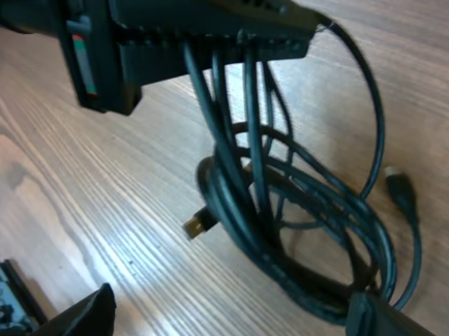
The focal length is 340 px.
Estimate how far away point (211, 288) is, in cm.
35.1
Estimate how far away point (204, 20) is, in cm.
12.6
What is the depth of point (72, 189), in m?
0.470
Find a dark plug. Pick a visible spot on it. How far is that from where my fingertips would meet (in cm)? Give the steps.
Where the fingertips would meet: at (234, 308), depth ~ 9.5 cm
Dark plug: at (398, 182), depth ~ 28.2 cm
Forward = object depth - fingertip depth = 28.2 - 9.5 = 18.7 cm
Right of the fingertips ~ 13.8 cm
Down from the fingertips ~ -3.7 cm
Distance = sqrt(forward**2 + right**2 + down**2) = sqrt(18.7**2 + 13.8**2 + (-3.7)**2) = 23.5 cm
